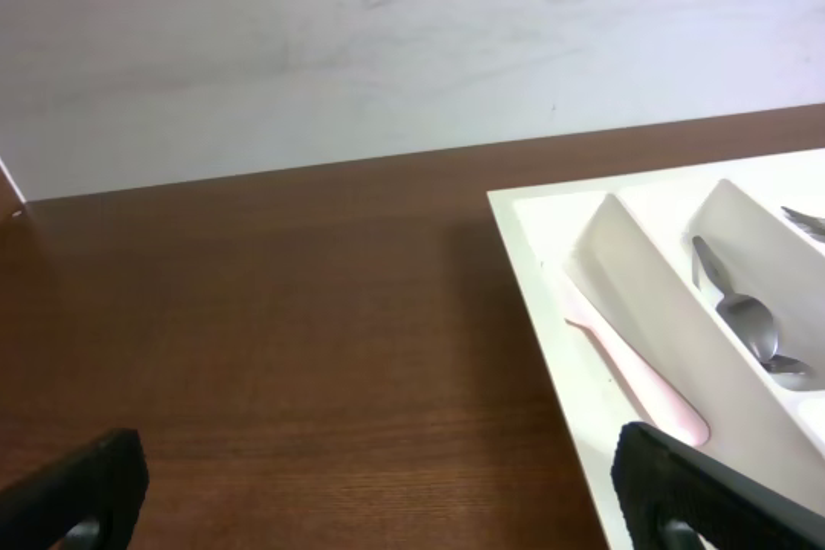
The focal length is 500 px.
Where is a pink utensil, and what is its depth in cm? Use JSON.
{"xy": [668, 410], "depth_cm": 27.1}
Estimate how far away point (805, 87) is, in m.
0.547
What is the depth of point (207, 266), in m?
0.465
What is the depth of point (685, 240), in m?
0.388
